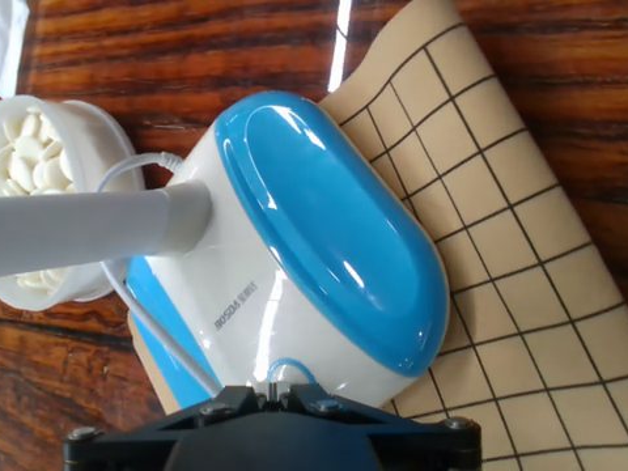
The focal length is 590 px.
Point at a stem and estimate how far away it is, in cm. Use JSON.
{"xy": [28, 236], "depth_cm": 22.2}
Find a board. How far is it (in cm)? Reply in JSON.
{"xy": [512, 236], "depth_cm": 21.8}
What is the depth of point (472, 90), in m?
0.217
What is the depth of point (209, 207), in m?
0.288
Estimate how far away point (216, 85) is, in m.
0.329
